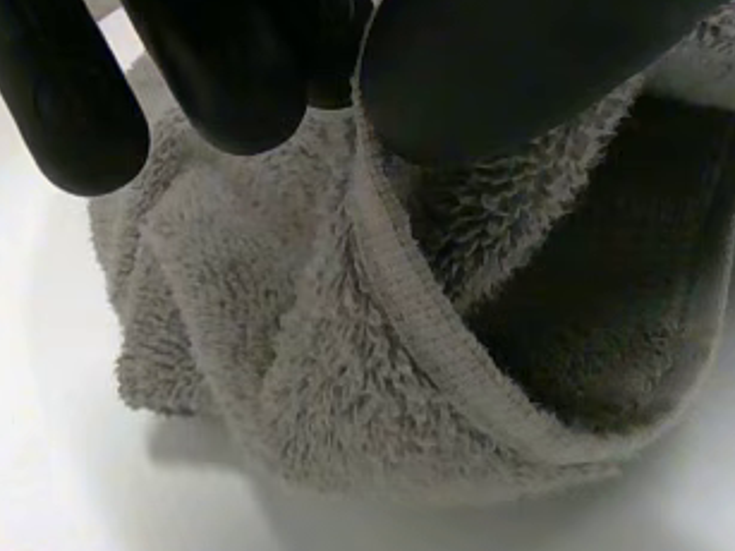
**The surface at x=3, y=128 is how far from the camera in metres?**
0.583 m

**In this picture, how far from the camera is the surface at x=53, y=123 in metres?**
0.129 m

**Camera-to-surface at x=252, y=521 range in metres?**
0.266 m

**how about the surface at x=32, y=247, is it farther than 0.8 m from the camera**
no

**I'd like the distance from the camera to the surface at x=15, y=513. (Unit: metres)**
0.304 m

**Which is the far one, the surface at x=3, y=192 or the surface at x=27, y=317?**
the surface at x=3, y=192

